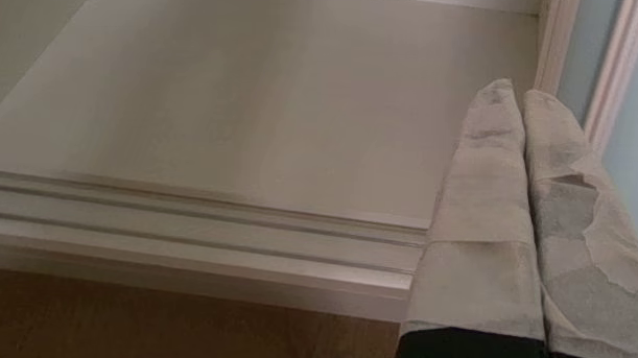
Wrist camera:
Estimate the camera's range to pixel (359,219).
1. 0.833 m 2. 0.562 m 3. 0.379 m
1.
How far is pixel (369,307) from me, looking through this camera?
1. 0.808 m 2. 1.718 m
1.
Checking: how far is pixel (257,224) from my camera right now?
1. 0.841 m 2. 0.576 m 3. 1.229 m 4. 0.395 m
1.
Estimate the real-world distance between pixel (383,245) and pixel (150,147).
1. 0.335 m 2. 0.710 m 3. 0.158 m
1.
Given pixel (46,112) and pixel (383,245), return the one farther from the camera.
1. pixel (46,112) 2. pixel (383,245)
1.
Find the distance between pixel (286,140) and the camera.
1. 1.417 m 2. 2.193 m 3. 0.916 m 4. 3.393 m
3.
